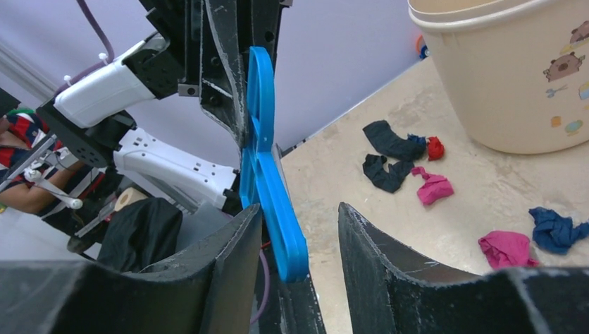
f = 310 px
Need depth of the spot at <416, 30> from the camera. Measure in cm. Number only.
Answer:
74.4
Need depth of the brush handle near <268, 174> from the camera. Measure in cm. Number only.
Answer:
15.4
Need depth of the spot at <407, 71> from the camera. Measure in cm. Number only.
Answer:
73.2
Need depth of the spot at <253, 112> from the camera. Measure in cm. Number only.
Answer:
19.0
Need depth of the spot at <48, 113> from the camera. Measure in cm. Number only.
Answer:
43.7
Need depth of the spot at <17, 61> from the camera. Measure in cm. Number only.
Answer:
62.5
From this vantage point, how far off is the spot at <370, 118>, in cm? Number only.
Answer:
69.7
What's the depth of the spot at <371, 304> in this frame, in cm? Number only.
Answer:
8.0
